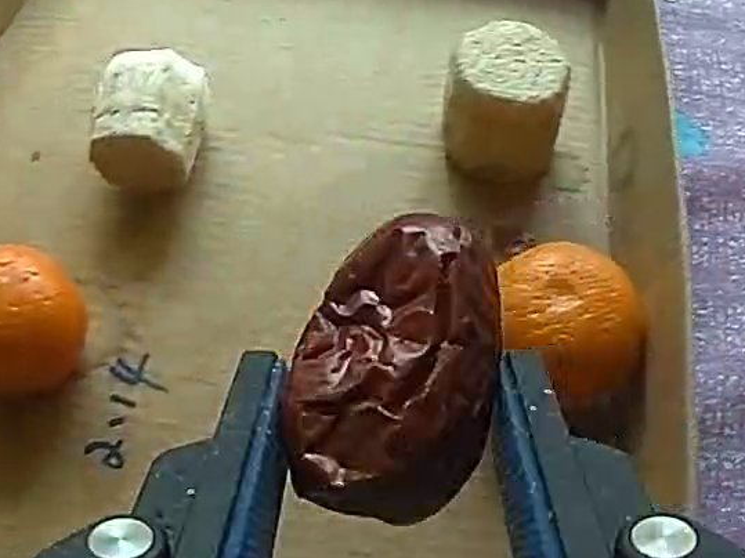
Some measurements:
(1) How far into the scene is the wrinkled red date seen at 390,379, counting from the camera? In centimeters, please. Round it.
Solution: 11
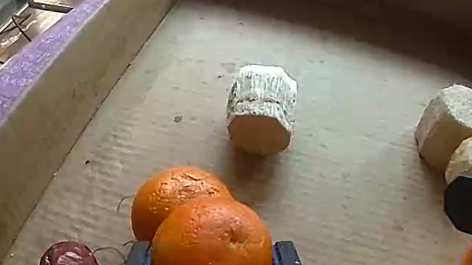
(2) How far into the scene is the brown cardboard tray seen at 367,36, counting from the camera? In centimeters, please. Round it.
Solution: 25
